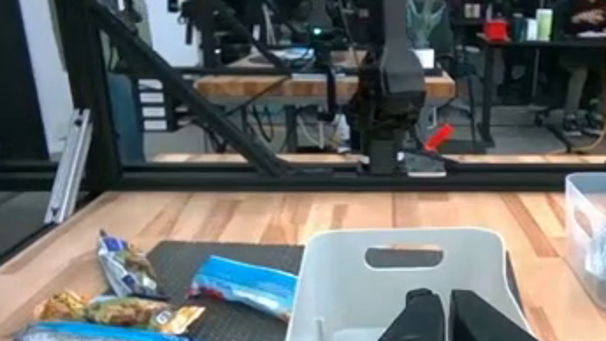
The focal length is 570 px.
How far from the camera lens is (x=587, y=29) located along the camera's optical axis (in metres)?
3.520

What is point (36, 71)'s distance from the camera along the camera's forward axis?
3219mm

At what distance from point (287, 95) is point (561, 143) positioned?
8.739ft

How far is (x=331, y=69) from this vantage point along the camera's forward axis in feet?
5.558

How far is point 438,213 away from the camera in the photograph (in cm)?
66.3

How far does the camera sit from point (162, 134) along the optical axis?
183.7 cm

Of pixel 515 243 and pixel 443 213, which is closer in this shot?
pixel 515 243

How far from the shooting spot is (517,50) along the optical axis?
385.9 cm

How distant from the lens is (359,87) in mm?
740

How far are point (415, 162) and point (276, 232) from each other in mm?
252

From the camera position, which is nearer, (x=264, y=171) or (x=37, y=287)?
(x=37, y=287)

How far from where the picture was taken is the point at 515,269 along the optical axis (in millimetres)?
513

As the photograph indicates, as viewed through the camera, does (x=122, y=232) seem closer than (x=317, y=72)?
Yes

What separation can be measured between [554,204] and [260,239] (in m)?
0.362

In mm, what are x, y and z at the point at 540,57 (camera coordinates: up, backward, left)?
(793, -3841, -1638)

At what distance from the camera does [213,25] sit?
204.7 centimetres

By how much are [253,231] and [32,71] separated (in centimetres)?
289.2

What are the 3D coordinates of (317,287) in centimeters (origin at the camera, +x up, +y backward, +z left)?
(-8.0, -39.3, -1.0)

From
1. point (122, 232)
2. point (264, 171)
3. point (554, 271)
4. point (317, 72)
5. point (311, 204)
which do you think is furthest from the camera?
point (317, 72)

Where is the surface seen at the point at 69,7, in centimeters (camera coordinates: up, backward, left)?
(18.4, -73.3, 26.2)

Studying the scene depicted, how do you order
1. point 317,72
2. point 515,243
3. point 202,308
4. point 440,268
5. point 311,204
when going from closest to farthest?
point 440,268 < point 202,308 < point 515,243 < point 311,204 < point 317,72

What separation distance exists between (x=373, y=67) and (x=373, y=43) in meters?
0.032

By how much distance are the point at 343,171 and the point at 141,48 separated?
0.291 meters
